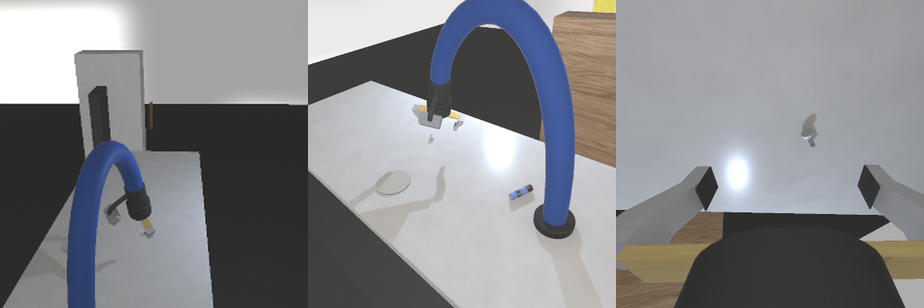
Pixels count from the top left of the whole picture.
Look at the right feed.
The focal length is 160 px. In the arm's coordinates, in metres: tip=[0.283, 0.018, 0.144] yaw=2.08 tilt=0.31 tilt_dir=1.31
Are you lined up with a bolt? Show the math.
Bolt: at (807, 135)
Spot straight below the gripper: (770, 115)
Error right in the picture ≈ 0.039 m
Error up in the picture ≈ -0.024 m
Picture right, in the arm's axes = (cos(yaw), sin(yaw)) = (cos(2.08), sin(2.08)) = (-0.487, 0.873)
Picture up, in the arm's axes = (-sin(yaw), cos(yaw)) = (-0.873, -0.487)
Move = error right · picture right + error up · picture up = 0.039 · (-0.487, 0.873) + (-0.024) · (-0.873, -0.487) = (0.002, 0.046) m
Goal = tip + move = (0.283, 0.018) + (0.002, 0.046) = (0.285, 0.064) m
Distance to move = √(0.002² + 0.046²) = 0.046 m
Lined up (within 0.02 m)? 0.046 ≥ 0.02, so no
